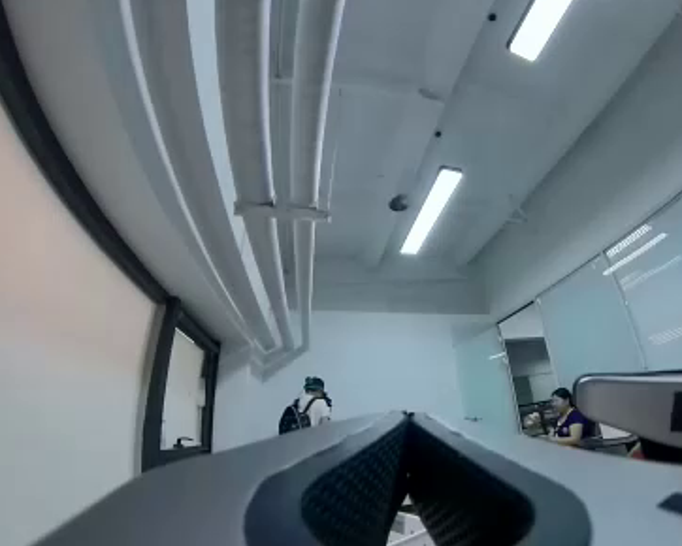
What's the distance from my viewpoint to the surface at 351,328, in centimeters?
360

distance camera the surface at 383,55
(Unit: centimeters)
171

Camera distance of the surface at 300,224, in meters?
1.39

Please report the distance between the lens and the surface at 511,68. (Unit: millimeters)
1701

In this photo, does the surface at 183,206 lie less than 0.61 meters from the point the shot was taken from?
no

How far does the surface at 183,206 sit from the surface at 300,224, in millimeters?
520

